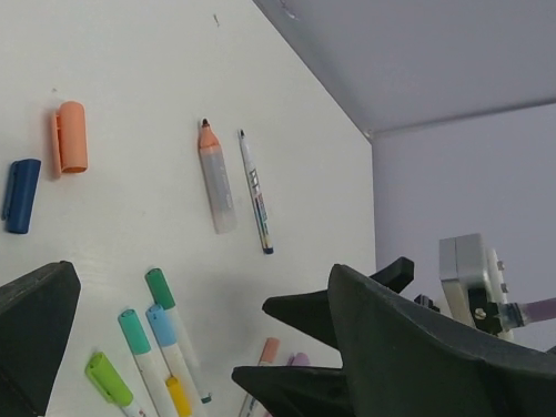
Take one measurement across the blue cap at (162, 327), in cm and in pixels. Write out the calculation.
Physical size ≈ 3.2 cm
Opposite edges: (153, 305), (169, 344)
Size in the image = √((169 − 153)² + (344 − 305)²) = 42 px
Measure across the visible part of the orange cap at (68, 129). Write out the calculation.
Physical size ≈ 4.1 cm
Opposite edges: (67, 102), (71, 172)
Size in the image = √((71 − 67)² + (172 − 102)²) = 70 px
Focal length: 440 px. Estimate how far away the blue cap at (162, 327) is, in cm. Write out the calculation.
Depth = focal length × physical size / size in the image = 440 × 3.2 / 42 = 33.5 cm
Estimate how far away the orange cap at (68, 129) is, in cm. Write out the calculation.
Depth = focal length × physical size / size in the image = 440 × 4.1 / 70 = 25.8 cm
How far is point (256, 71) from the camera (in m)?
0.494
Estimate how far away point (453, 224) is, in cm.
82.8
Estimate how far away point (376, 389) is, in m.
0.106
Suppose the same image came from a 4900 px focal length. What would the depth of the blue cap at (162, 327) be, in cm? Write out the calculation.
Depth = focal length × physical size / size in the image = 4900 × 3.2 / 42 = 373.3 cm
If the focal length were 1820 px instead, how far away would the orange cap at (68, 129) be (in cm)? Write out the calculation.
Depth = focal length × physical size / size in the image = 1820 × 4.1 / 70 = 106.6 cm
